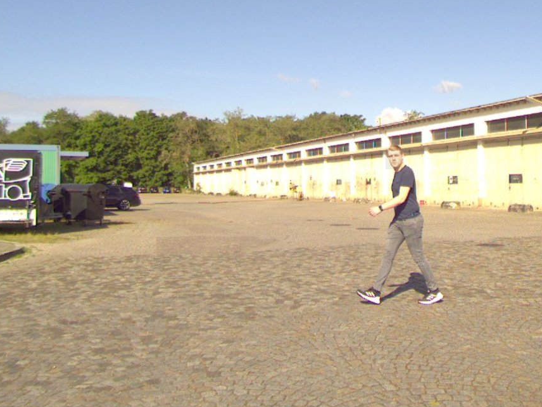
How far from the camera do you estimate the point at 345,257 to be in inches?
467

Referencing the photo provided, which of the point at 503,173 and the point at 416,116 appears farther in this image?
the point at 416,116

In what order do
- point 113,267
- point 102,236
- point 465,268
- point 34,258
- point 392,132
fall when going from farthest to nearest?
point 392,132 > point 102,236 > point 34,258 > point 113,267 > point 465,268

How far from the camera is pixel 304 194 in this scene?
57052 mm

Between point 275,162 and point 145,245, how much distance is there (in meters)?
58.3

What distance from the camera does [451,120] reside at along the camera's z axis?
124 feet

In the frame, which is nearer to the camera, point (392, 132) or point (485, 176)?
point (485, 176)

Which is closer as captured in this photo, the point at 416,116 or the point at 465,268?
the point at 465,268

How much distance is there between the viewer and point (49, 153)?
2726 cm

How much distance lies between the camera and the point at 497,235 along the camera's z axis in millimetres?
15949

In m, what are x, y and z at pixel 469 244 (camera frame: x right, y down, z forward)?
(4.55, 0.90, 13.94)

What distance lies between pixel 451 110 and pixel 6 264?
30.8m

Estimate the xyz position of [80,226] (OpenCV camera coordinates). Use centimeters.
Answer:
(-599, 64, 2063)

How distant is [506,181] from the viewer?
109 feet

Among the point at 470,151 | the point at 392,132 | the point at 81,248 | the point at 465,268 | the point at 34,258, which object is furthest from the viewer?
the point at 392,132

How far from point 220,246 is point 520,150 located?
2294 cm

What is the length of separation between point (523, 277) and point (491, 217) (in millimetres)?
15263

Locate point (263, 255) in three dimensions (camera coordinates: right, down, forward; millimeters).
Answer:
(-111, 959, 12274)

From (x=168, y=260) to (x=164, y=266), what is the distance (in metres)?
0.82

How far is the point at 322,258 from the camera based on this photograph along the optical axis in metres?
11.6

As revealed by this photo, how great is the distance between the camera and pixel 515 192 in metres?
32.4

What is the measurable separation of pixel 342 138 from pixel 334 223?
33.7 meters

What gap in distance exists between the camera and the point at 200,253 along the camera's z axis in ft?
42.7
